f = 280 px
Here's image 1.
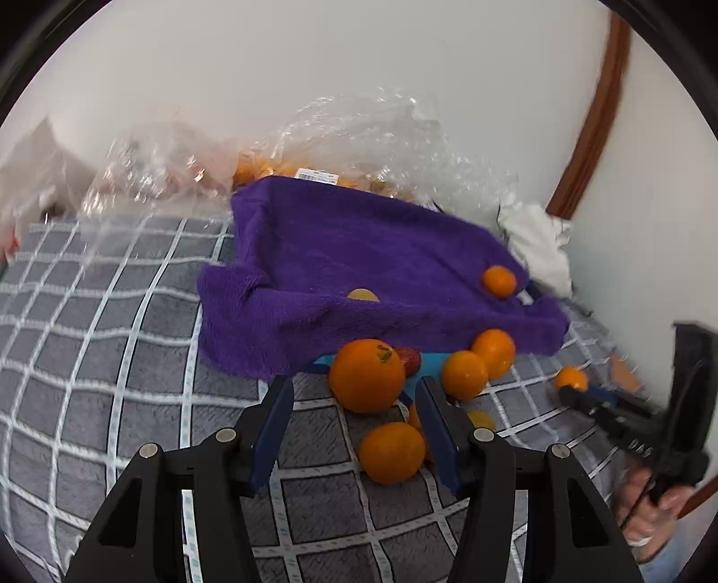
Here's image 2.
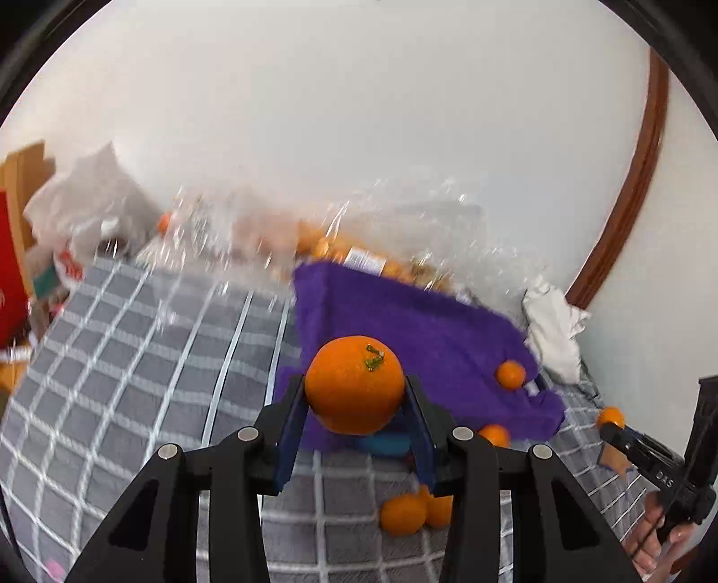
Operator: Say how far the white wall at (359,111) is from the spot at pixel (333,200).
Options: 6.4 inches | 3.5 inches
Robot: 6.4 inches
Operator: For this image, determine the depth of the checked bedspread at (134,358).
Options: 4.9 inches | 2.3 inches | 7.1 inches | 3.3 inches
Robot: 7.1 inches
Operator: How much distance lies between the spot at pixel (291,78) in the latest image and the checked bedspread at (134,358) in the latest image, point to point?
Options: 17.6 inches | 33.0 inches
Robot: 17.6 inches
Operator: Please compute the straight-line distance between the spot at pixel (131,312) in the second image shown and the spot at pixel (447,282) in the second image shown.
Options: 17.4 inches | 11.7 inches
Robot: 17.4 inches
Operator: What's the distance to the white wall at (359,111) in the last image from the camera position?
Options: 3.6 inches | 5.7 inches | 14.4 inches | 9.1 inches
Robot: 14.4 inches
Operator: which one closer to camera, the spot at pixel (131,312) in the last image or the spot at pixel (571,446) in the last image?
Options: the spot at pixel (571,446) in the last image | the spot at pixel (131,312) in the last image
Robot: the spot at pixel (131,312) in the last image
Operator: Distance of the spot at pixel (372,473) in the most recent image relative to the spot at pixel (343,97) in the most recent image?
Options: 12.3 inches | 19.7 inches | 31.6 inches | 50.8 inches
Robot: 19.7 inches
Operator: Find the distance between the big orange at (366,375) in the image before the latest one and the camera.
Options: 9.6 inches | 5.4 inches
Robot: 5.4 inches
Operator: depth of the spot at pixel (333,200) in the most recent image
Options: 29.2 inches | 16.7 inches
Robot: 16.7 inches
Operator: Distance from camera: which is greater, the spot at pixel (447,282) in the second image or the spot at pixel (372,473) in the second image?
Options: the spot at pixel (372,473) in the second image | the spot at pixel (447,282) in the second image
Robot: the spot at pixel (447,282) in the second image
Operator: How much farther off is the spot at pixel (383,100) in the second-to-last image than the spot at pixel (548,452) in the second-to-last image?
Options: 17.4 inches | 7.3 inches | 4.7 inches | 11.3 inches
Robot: 11.3 inches
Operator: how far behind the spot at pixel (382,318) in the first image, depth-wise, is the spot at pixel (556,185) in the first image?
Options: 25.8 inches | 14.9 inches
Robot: 14.9 inches
